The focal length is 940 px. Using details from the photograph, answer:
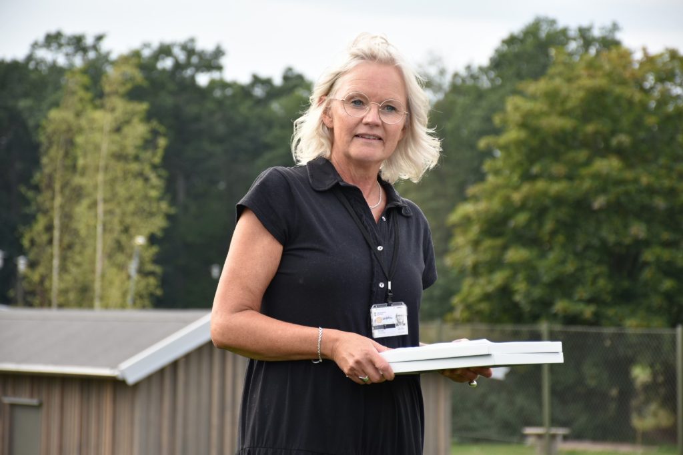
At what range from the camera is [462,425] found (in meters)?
19.2

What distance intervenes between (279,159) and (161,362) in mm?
42976

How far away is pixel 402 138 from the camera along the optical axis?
2697mm

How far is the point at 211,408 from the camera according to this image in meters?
10.0

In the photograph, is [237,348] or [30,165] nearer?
[237,348]

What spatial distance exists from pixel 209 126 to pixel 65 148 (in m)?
18.8

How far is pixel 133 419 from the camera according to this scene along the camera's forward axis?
31.0 feet

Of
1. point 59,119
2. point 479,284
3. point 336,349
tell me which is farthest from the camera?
point 59,119

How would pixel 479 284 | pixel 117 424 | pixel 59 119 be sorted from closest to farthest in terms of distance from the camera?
1. pixel 117 424
2. pixel 479 284
3. pixel 59 119

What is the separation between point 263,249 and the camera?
7.40 ft

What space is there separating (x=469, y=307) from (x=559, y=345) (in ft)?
69.0

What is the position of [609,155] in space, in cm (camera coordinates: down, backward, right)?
(-169, -2200, 627)

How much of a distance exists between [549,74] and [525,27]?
1531 centimetres

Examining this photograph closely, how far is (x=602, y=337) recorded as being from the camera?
56.6 ft

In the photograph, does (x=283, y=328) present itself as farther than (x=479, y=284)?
No

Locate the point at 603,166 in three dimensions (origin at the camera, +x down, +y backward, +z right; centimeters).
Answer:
(-137, -2120, 592)

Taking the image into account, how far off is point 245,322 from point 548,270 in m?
19.5

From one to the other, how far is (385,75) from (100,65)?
48.4 metres

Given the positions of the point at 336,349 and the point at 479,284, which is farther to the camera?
the point at 479,284

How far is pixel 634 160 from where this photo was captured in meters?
22.3

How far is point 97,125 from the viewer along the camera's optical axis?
108 feet

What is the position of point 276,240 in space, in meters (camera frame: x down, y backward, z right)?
(0.03, -2.28, -0.16)

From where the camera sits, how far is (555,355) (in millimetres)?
2164
